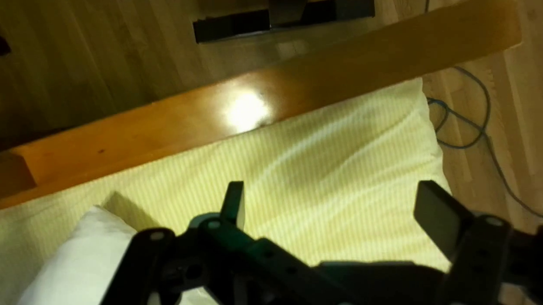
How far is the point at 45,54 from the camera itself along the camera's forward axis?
3.846ft

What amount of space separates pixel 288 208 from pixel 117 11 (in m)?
1.06

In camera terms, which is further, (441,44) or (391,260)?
(391,260)

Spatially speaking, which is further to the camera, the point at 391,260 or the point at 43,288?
the point at 391,260

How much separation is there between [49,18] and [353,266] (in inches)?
56.24

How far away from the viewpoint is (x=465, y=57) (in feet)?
1.13

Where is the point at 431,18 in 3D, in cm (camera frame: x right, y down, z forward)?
(17.0, -14.3, 34.0)

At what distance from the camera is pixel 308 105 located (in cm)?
36.4

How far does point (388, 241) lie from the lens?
0.49 metres

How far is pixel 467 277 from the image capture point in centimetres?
8.0

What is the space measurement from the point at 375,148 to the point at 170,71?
942 millimetres

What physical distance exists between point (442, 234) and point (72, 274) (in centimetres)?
40.7

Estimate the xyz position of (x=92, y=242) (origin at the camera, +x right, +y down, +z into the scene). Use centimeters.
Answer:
(-21.6, 10.8, 38.5)

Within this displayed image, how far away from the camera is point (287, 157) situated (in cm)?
44.9

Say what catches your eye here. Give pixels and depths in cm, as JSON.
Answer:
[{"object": "wooden footboard rail", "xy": [248, 108], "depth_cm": 36.8}]

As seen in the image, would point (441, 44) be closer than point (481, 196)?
Yes

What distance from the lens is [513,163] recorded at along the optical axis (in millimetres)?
1249

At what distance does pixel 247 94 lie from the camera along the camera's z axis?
0.36m
